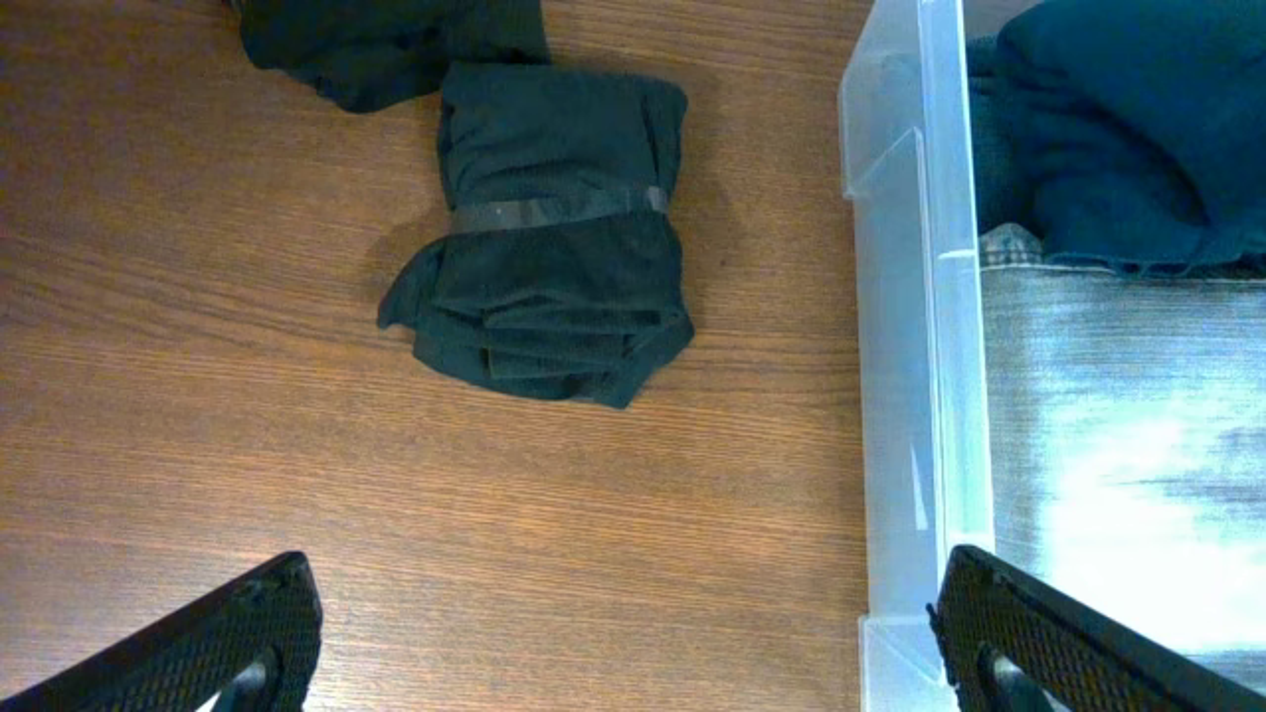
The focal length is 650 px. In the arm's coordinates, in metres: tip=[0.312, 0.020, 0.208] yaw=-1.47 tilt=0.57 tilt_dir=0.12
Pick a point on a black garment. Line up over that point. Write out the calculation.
Black garment: pixel (542, 307)
Going straight down, the gripper lands at: (636, 480)
Error right in the picture ≈ -0.043 m
Error up in the picture ≈ 0.077 m
Picture right, in the arm's axes = (cos(yaw), sin(yaw)) = (cos(-1.47), sin(-1.47)) = (0.101, -0.995)
Picture up, in the arm's axes = (-sin(yaw), cos(yaw)) = (0.995, 0.101)
Move = error right · picture right + error up · picture up = -0.043 · (0.101, -0.995) + 0.077 · (0.995, 0.101) = (0.072, 0.051) m
Target = tip + move = (0.312, 0.020) + (0.072, 0.051) = (0.384, 0.071) m
Length of the move = √(0.072² + 0.051²) = 0.088 m
Lined up before moving (within 0.02 m)? 0.088 ≥ 0.02, so no
